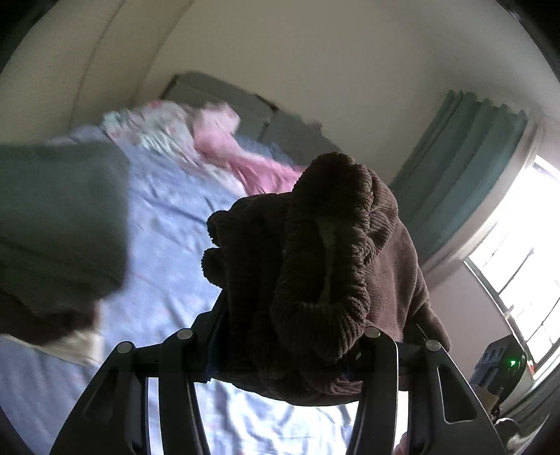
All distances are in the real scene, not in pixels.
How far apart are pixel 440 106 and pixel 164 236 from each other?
10.218 ft

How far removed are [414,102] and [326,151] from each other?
4.509ft

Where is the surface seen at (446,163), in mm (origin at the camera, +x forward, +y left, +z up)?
(1573, -1707, 749)

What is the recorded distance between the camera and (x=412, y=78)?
1611 mm

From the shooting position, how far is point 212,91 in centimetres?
143.3

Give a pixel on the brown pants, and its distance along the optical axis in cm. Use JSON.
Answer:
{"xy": [315, 266], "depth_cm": 8.2}

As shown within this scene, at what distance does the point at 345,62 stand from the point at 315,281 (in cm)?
241.7

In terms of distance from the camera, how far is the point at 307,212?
3.61 inches

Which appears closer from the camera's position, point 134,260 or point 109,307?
point 109,307

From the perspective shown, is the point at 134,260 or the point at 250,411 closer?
the point at 250,411

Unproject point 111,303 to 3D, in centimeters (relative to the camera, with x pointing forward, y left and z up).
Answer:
(26.4, 27.1, -10.8)

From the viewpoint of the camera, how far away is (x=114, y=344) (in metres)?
0.224

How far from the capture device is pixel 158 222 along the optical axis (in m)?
0.450

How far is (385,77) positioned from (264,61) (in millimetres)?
1306

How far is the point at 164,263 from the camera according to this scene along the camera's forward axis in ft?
1.274

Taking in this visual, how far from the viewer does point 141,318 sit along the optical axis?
283 millimetres

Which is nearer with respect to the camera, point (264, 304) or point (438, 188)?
point (264, 304)

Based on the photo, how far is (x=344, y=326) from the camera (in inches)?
2.64
